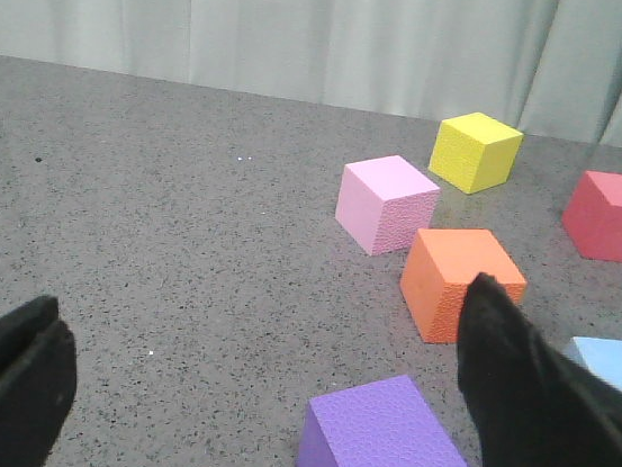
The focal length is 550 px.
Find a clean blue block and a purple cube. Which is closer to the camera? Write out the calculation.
Clean blue block: pixel (609, 366), depth ≈ 32.7 cm
Purple cube: pixel (381, 449), depth ≈ 26.6 cm
Comparison: 26.6 < 32.7
Closer to the camera: purple cube
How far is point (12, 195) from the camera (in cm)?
50.6
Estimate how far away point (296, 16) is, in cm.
68.7
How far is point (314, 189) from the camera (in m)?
0.566
